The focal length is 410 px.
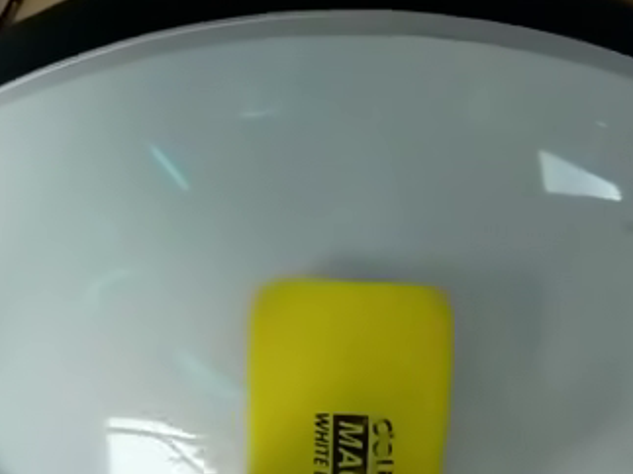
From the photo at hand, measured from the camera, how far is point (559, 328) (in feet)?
0.383

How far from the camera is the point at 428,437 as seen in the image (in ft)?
0.273

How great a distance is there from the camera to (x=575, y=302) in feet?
0.389

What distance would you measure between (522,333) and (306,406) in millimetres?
75

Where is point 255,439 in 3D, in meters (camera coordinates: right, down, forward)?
(-0.014, 0.045, 0.084)

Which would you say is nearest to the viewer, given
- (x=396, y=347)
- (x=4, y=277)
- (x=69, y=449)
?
(x=396, y=347)

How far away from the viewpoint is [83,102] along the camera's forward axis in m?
0.155

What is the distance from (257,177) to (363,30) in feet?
0.250

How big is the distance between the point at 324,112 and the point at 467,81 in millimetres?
56

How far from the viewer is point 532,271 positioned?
12.2 cm

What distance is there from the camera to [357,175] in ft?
0.442

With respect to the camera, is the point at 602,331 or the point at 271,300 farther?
the point at 602,331

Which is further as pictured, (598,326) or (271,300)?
(598,326)

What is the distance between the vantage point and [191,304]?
126 millimetres

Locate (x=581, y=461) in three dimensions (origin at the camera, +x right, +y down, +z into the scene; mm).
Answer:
(91, 71, 103)

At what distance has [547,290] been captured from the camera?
0.120m

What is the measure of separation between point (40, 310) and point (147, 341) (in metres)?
0.051

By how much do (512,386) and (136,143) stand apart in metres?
0.157

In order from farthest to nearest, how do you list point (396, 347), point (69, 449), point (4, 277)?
1. point (4, 277)
2. point (69, 449)
3. point (396, 347)

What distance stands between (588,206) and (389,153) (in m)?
0.076

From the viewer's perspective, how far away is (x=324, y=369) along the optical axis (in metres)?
0.088

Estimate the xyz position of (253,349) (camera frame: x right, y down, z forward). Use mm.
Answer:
(-14, 25, 91)
